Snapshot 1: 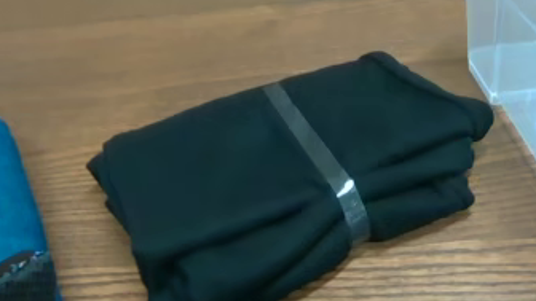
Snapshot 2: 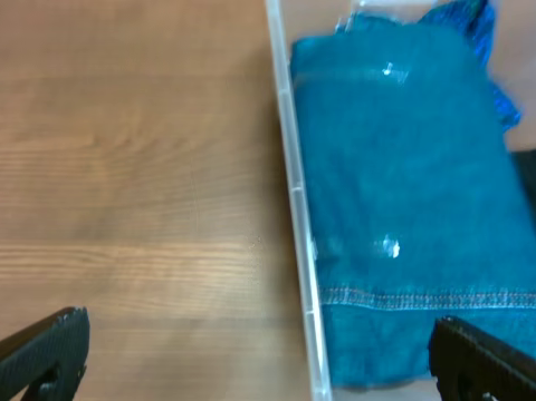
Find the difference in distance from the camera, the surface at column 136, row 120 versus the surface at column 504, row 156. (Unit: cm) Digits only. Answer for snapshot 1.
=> 10.2
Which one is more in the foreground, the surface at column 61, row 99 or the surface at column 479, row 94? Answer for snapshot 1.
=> surface at column 479, row 94
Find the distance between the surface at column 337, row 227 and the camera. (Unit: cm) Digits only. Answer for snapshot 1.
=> 28.8
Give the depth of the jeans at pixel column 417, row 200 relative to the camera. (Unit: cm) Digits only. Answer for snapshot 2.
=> 26.8
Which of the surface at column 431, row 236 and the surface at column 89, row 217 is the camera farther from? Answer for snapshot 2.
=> surface at column 89, row 217
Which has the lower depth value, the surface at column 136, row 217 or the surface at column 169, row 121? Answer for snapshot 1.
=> surface at column 136, row 217
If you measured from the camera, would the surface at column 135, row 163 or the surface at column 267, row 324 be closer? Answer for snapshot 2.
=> surface at column 267, row 324
